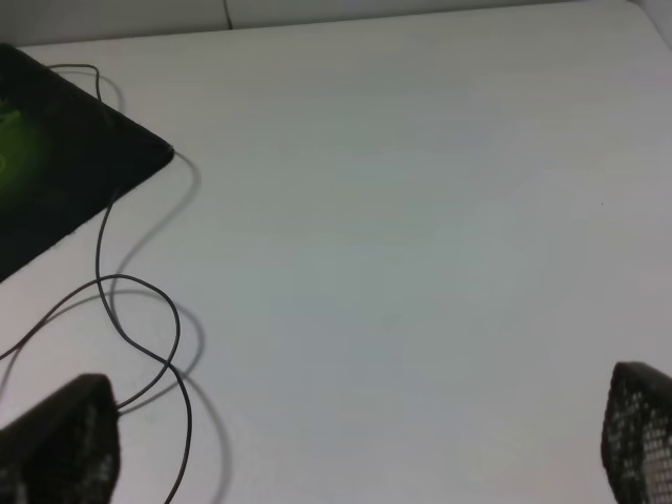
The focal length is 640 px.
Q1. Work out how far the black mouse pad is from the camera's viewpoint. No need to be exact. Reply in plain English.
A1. The range from the camera to the black mouse pad is 55 cm.

